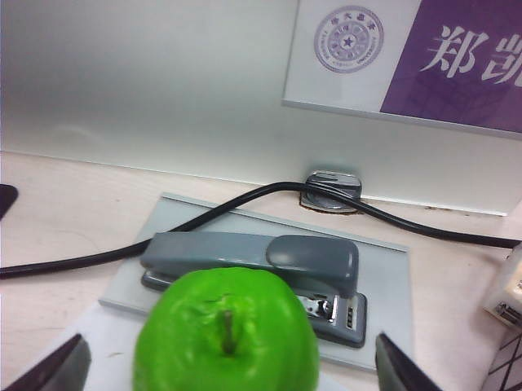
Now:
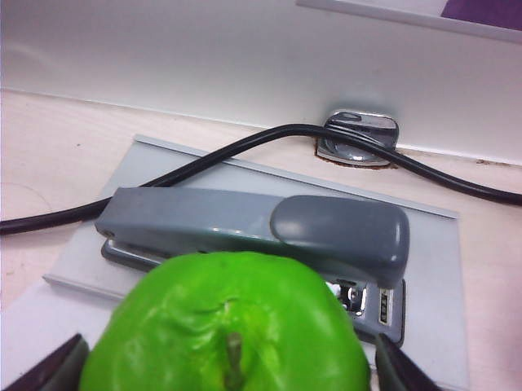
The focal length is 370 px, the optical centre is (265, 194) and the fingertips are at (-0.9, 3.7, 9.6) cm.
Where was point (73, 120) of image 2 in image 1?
[112, 181]
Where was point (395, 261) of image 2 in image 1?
[348, 277]
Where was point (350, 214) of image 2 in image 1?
[320, 247]
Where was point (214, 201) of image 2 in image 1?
[227, 240]
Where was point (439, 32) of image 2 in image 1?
[383, 122]
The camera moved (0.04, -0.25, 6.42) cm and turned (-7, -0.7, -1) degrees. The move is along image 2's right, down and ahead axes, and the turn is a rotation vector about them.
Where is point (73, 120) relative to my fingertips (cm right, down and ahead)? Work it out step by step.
Same point in image 1: (112, 181)
Lens distortion: small
Without the rotation = (112, 181) rotated by (7, 0.7, 1) degrees = (116, 133)
Parallax in x = 116 − 73 = 43 px
Pixels from centre = 116 − 265 = -149 px
Depth = (focal length × move right − pixels from centre × move ahead) ÷ parallax = (370 × 0.04 − (-149) × 6.42) ÷ 43 = (14.8 − (-956.58)) ÷ 43 = 971.38 ÷ 43 = 22.6 cm
Right of the camera = (x − centre x) × depth ÷ focal length = (73 − 265) × 22.6 ÷ 370 = -11.7 cm
Down from the camera = (y − centre y) × depth ÷ focal length = (120 − 194) × 22.6 ÷ 370 = -4.5 cm
Offset = (right, down, depth) − fingertips = (-11.7, -4.5, 22.6) − (-0.9, 3.7, 9.6) = (-10.8, -8.2, 13.0) cm
Between the fingers? no
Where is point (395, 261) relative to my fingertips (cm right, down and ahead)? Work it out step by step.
Same point in image 1: (348, 277)
Lens distortion: small
Without the rotation = (348, 277) rotated by (7, 0.7, 1) degrees = (350, 232)
Parallax in x = 350 − 395 = -45 px
Pixels from centre = 350 − 265 = 85 px
Depth = (focal length × move right − pixels from centre × move ahead) ÷ parallax = (370 × 0.04 − 85 × 6.42) ÷ (-45) = (14.8 − 545.7) ÷ (-45) = -530.9 ÷ (-45) = 11.8 cm
Right of the camera = (x − centre x) × depth ÷ focal length = (395 − 265) × 11.8 ÷ 370 = 4.1 cm
Down from the camera = (y − centre y) × depth ÷ focal length = (261 − 194) × 11.8 ÷ 370 = 2.1 cm
Offset = (right, down, depth) − fingertips = (4.1, 2.1, 11.8) − (-0.9, 3.7, 9.6) = (5.0, -1.6, 2.2) cm
Between the fingers? no
